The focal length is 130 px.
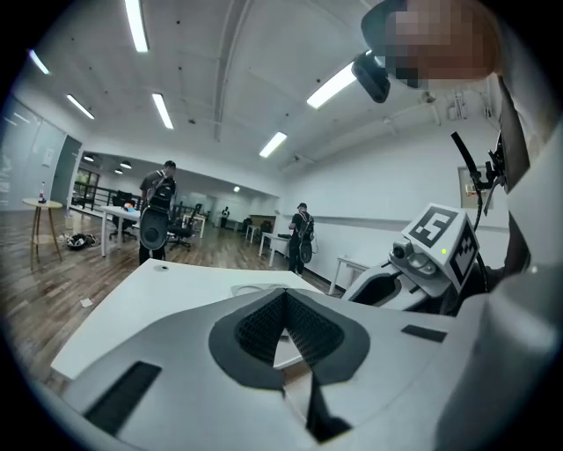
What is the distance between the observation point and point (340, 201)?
2691mm

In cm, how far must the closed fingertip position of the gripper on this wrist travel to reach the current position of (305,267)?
351.2

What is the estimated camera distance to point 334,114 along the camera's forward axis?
2061 millimetres

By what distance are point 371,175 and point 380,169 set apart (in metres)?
0.196

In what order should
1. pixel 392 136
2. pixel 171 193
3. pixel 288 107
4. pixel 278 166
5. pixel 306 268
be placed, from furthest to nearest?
1. pixel 278 166
2. pixel 306 268
3. pixel 288 107
4. pixel 392 136
5. pixel 171 193

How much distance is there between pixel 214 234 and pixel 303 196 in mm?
3890

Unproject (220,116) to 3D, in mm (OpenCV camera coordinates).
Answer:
(-1552, -2575, 2560)

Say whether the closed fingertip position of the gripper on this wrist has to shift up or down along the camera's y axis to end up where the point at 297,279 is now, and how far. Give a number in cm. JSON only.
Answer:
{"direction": "down", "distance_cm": 27.6}

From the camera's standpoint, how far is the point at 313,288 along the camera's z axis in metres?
0.630

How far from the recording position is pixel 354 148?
252.2cm

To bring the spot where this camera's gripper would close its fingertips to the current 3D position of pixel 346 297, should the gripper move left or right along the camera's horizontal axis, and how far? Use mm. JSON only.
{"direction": "right", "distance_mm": 80}

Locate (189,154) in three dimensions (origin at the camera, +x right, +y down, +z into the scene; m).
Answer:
(-2.914, -2.088, 3.343)

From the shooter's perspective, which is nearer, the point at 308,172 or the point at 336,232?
the point at 336,232

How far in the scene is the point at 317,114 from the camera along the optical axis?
2213 millimetres

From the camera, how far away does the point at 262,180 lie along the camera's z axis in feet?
14.919

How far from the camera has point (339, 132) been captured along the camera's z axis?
2.396 metres

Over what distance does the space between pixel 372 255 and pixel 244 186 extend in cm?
404.9

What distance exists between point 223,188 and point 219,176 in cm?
102.2

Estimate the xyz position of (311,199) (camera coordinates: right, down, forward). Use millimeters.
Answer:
(749, -611, 3510)

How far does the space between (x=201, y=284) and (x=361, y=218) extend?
8.268 feet

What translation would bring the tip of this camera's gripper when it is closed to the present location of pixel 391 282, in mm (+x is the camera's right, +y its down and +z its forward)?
(135, 27, 31)

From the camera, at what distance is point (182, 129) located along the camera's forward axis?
3058mm

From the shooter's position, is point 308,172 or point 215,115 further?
point 308,172

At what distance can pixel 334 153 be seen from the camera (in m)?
3.007

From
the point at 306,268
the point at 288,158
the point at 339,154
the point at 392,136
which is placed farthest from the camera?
the point at 288,158

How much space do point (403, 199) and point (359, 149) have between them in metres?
1.454
